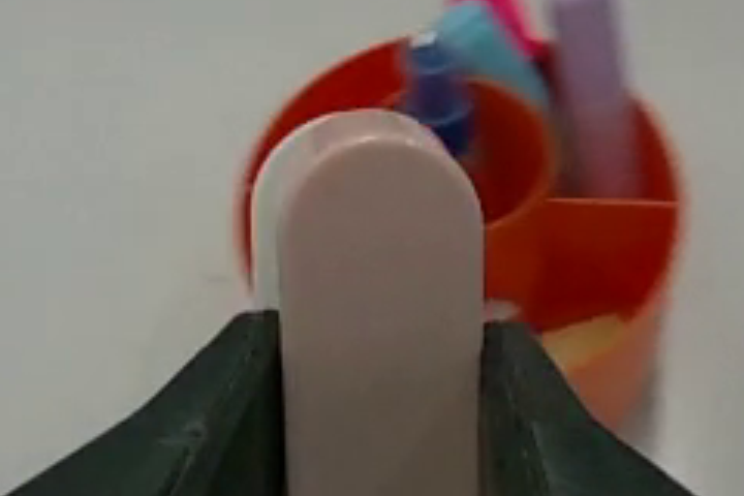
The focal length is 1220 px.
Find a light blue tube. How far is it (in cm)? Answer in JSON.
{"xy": [500, 51], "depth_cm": 39.5}
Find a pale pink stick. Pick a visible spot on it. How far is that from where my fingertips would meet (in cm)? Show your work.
Where the fingertips would meet: pixel (378, 348), depth ≈ 14.9 cm
Pale pink stick: pixel (379, 385), depth ≈ 13.0 cm
Forward = object depth − fingertip depth = 13.0 − 14.9 = -1.9 cm
Right of the fingertips ≈ 0.1 cm
Down from the fingertips ≈ 0.2 cm
Total distance = √(forward² + right² + down²) = √((-1.9)² + 0.1² + 0.2²) = 1.9 cm
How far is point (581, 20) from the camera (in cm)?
39.5
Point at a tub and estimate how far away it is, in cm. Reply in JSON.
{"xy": [621, 246], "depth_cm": 40.9}
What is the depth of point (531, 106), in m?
0.39
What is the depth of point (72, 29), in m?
0.59
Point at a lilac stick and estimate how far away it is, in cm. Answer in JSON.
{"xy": [593, 91], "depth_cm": 40.5}
